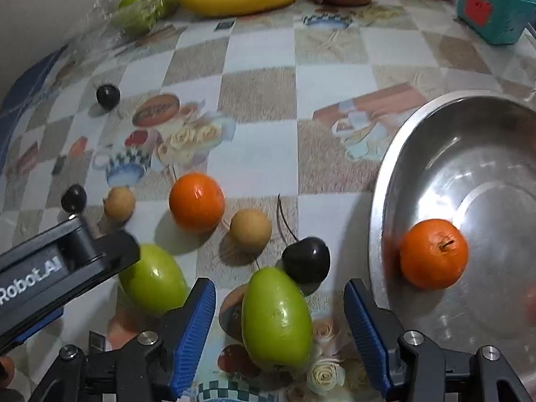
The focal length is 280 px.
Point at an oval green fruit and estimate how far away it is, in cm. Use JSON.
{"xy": [274, 311], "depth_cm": 12.8}
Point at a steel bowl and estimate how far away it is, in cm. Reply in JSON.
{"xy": [474, 159], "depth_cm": 16.7}
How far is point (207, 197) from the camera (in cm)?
16.0
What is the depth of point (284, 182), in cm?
18.6
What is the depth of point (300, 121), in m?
0.20
